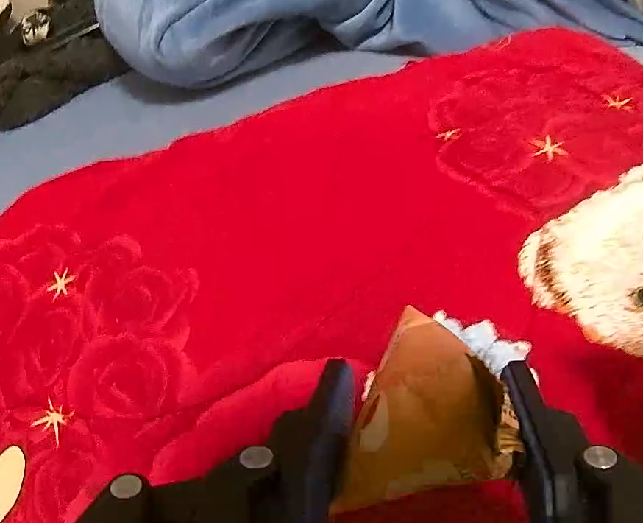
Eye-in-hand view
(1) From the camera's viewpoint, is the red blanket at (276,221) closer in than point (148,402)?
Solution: No.
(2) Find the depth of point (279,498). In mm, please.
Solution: 75 mm.
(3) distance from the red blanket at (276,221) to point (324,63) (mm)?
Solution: 260 mm.
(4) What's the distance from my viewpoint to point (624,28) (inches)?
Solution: 18 in.
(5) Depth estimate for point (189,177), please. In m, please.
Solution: 0.29 m.
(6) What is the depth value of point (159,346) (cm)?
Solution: 21 cm.
